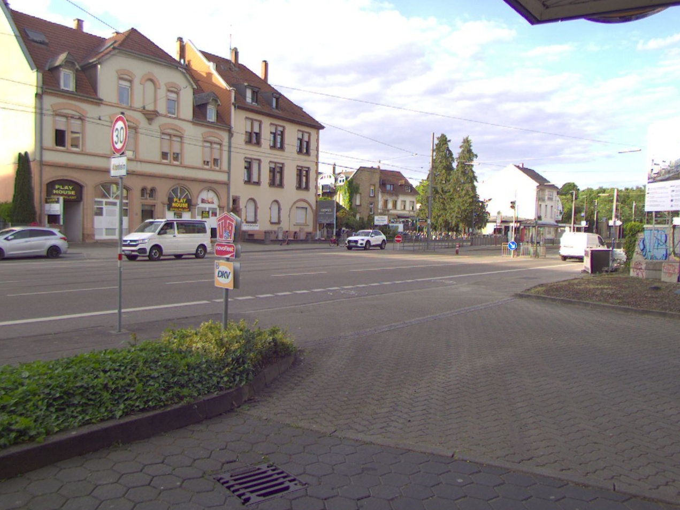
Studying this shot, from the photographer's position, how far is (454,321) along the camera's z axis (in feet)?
32.8

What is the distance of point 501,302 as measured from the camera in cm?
1280

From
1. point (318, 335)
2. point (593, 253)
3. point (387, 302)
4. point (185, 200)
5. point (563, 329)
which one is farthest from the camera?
point (185, 200)

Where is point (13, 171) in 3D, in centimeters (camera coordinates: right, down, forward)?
(-1961, -480, 2998)

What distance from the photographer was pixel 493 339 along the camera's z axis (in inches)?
330

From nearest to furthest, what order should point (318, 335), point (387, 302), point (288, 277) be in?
point (318, 335)
point (387, 302)
point (288, 277)

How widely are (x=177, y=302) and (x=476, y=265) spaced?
16.9m

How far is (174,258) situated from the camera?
2340cm

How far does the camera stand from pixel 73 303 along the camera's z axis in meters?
10.6

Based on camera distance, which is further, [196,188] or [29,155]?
[196,188]

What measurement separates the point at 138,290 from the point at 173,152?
31.7 metres

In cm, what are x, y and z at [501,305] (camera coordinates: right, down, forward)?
(362, 109, 1234)

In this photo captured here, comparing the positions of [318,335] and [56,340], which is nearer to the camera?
[56,340]

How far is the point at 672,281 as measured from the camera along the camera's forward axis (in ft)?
52.4

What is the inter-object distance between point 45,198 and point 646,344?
106ft

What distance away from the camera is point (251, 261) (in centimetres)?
2266

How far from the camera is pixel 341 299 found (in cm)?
1283

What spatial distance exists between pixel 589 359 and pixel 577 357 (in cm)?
20

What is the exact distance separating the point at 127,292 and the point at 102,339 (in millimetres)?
5311

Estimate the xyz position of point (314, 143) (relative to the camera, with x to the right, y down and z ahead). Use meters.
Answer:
(-2.72, -10.82, 53.30)

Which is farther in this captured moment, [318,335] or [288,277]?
[288,277]

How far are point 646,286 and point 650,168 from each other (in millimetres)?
7932

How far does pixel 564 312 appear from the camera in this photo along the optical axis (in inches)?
435
